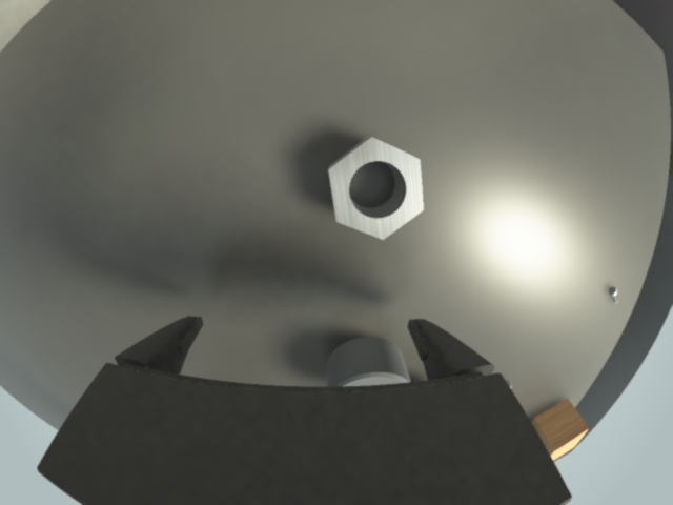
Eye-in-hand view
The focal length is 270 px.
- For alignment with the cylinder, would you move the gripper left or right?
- right
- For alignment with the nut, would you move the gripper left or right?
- right
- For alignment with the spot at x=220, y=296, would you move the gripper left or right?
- left
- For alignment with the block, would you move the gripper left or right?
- right
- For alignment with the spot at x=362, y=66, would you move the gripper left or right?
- right
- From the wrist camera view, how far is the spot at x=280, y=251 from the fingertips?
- roughly 34 mm
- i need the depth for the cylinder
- roughly 116 mm
